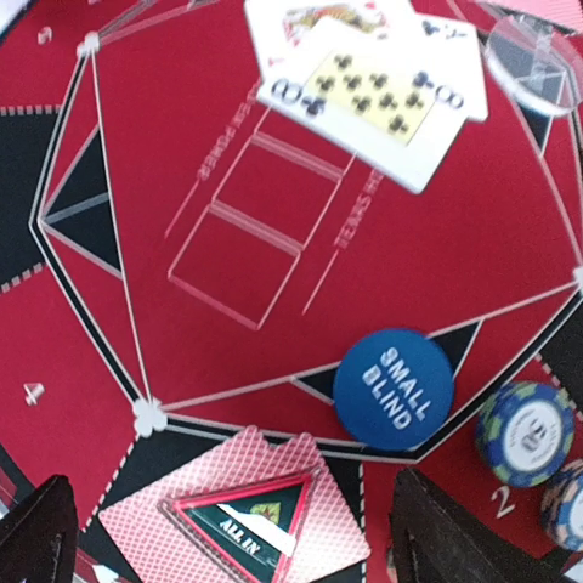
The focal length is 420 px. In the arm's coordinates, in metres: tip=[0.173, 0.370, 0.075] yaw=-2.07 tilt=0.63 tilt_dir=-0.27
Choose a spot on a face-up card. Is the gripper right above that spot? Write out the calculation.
Face-up card: at (366, 97)
Going straight down, the gripper lands at: (261, 443)
Gap right in the image ≈ 0.053 m
Gap up in the image ≈ 0.150 m
Image right, in the arm's axes = (cos(yaw), sin(yaw)) = (cos(-2.07), sin(-2.07)) = (-0.479, -0.878)
Image up, in the arm's axes = (-sin(yaw), cos(yaw)) = (0.878, -0.479)
Move = gap right × image right + gap up × image up = 0.053 × (-0.479, -0.878) + 0.150 × (0.878, -0.479) = (0.106, -0.118) m
Goal = tip + move = (0.173, 0.370) + (0.106, -0.118) = (0.279, 0.252) m
Distance to move = √(0.106² + (-0.118)²) = 0.159 m
Lined up (within 0.02 m)? 0.159 ≥ 0.02, so no
